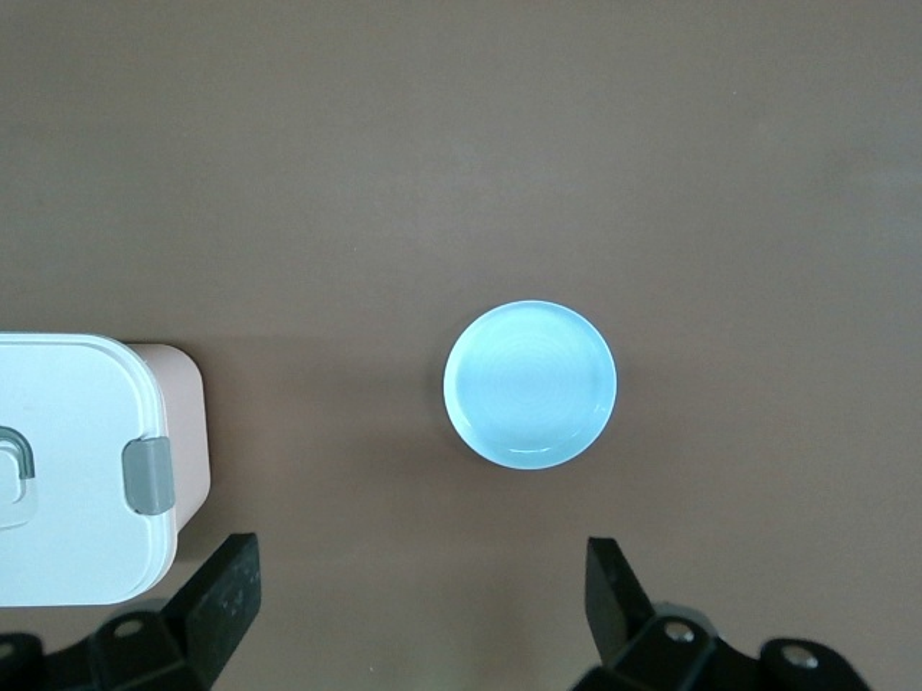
Hey, how wide's the blue plate at (529, 370), in millimeters?
185
What's the z-distance of the blue plate at (529, 370) from the camera, in millimeters?
609
